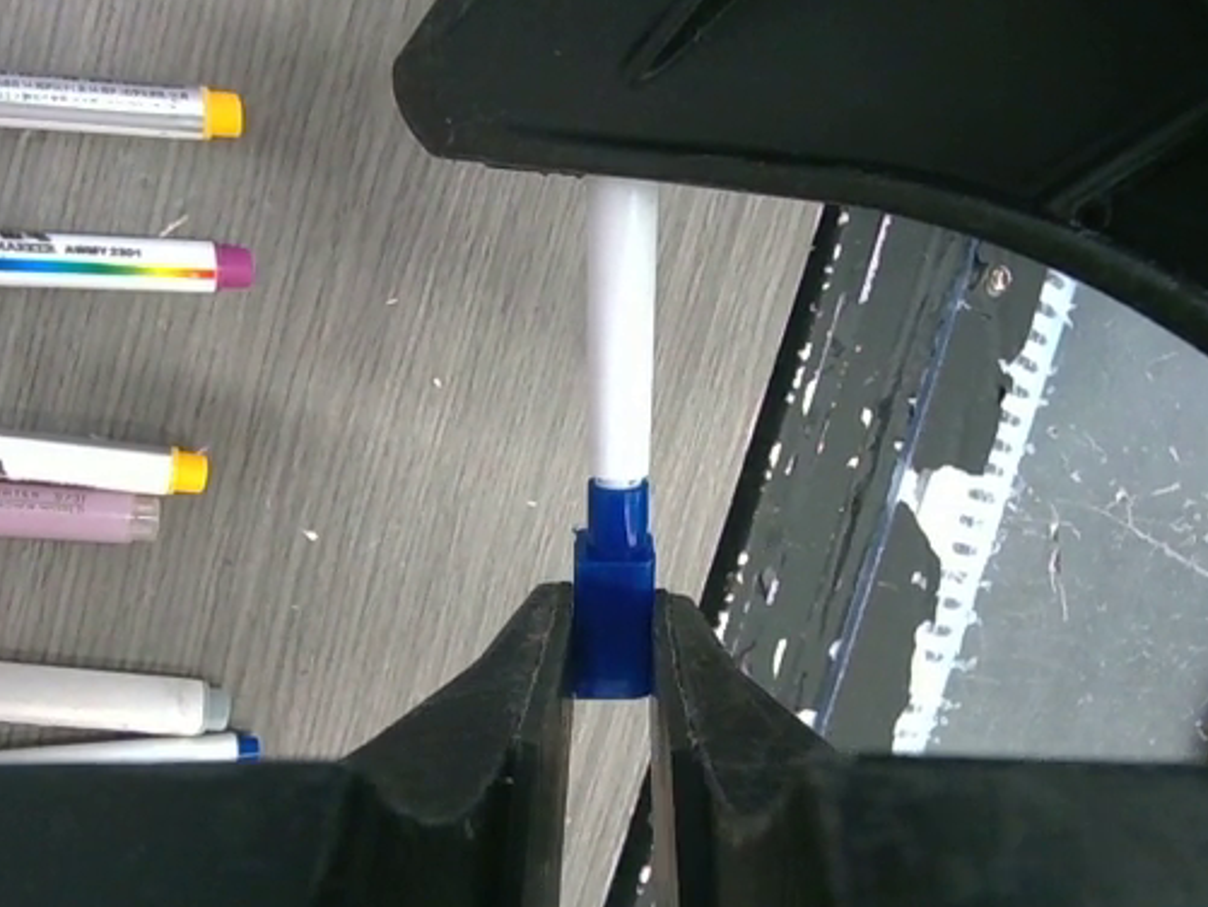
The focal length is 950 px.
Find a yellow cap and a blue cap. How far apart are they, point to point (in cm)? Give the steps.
Yellow cap: pixel (223, 107), depth ≈ 19.4 cm
Blue cap: pixel (613, 548), depth ≈ 13.0 cm
Difference in the image plane ≈ 11.9 cm
Depth difference = 19.4 − 13.0 = 6.4 cm
Total distance = √(difference in the image plane² + depth difference²) = √(11.9² + 6.4²) = 13.5 cm
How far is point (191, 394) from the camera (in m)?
0.212
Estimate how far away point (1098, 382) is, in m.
0.394
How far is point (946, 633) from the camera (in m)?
0.376
